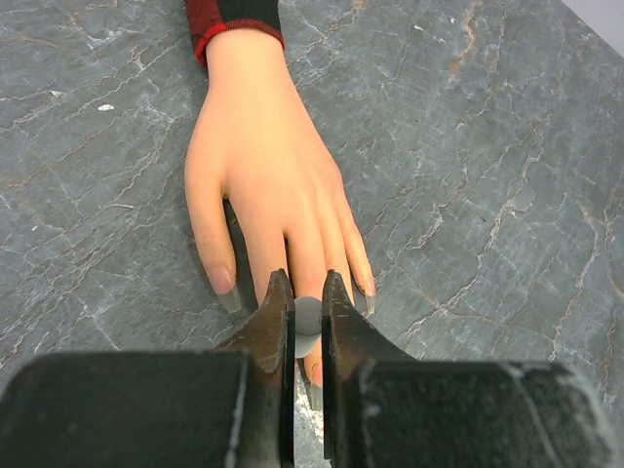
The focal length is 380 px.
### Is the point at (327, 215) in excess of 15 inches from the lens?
no

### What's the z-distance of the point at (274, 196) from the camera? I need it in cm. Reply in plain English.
Looking through the camera, the point at (274, 196) is about 18.9 centimetres away.

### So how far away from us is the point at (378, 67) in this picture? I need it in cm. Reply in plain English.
Measured from the camera, the point at (378, 67) is 29.9 centimetres away.

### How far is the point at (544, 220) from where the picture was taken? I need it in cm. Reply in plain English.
The point at (544, 220) lies at roughly 28.1 centimetres from the camera.

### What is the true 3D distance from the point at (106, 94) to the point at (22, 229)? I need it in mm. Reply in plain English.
The actual distance between the point at (106, 94) and the point at (22, 229) is close to 93 millimetres.

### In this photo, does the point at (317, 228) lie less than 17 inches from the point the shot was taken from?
yes

